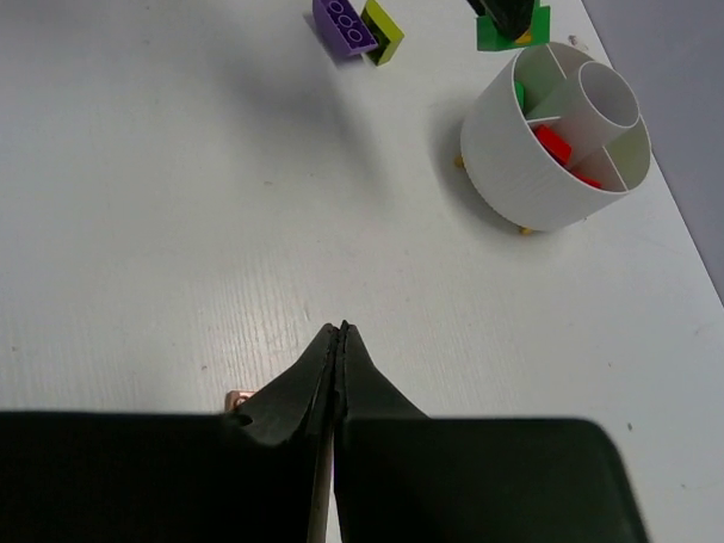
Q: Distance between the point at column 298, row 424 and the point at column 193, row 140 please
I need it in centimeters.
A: 31.6 cm
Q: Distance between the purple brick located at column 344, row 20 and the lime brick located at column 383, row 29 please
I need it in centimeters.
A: 3.6 cm
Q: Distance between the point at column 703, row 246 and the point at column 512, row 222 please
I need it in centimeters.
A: 27.7 cm
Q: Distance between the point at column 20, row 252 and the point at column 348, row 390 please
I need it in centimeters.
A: 27.2 cm
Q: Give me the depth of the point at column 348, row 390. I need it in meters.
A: 0.091 m
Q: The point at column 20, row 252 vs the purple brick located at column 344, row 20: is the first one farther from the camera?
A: No
